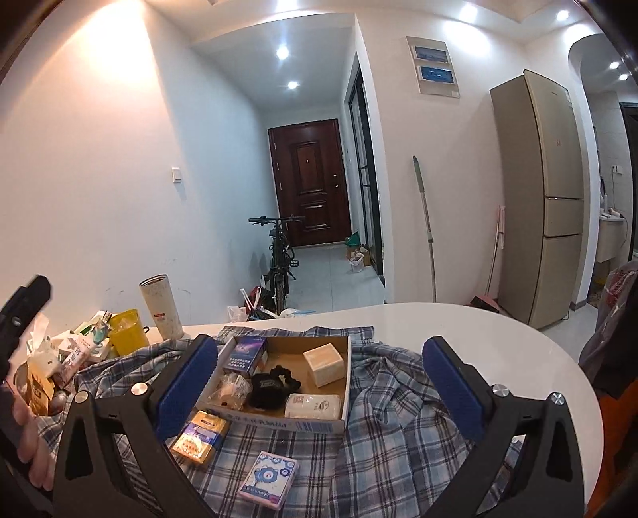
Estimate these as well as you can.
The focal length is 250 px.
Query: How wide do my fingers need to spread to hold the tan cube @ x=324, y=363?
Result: About 2.1 inches
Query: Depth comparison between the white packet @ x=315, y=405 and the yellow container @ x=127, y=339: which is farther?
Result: The yellow container
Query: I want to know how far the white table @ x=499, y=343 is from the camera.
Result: About 14.9 inches
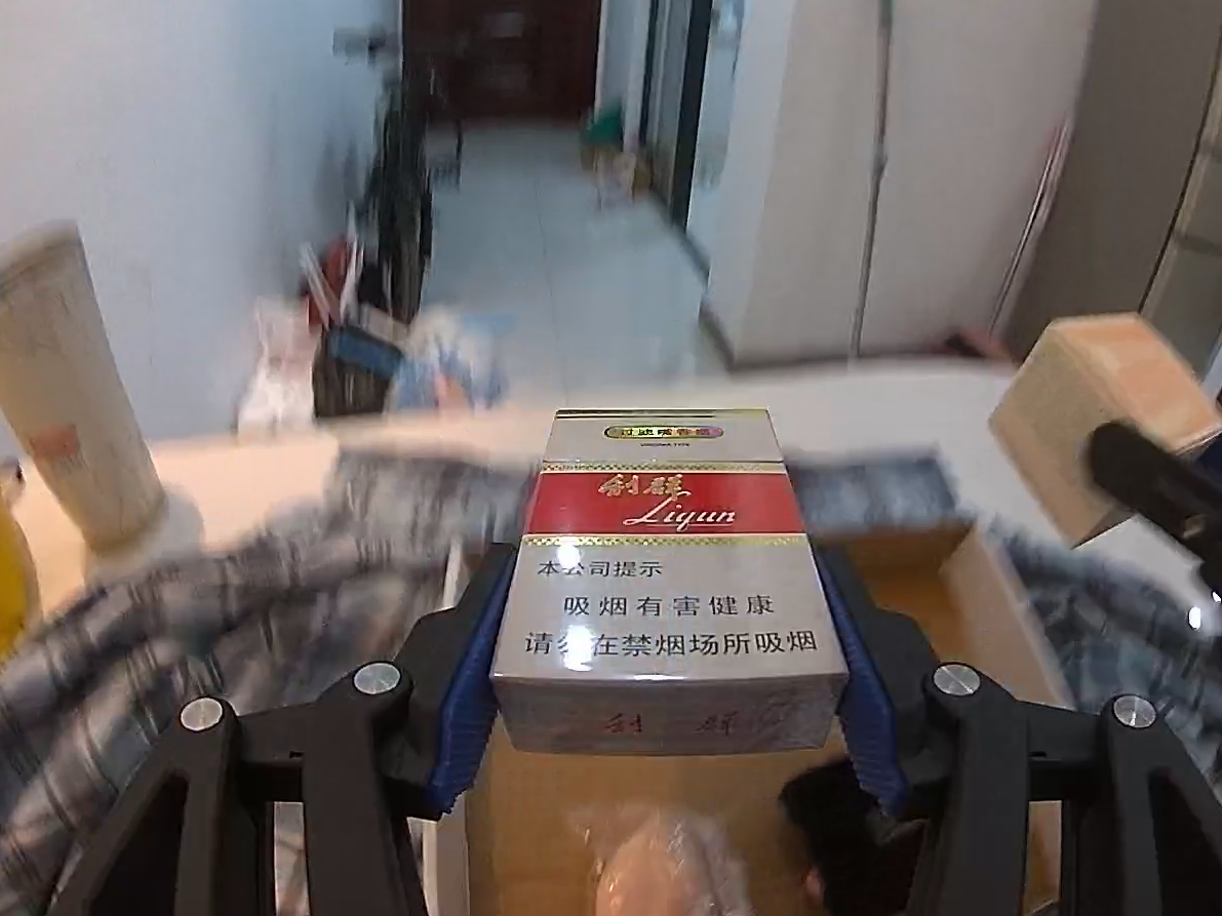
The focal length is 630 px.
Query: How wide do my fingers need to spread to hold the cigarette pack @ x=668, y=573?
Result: About 2.1 inches
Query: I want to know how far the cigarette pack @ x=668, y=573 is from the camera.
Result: About 4.2 inches
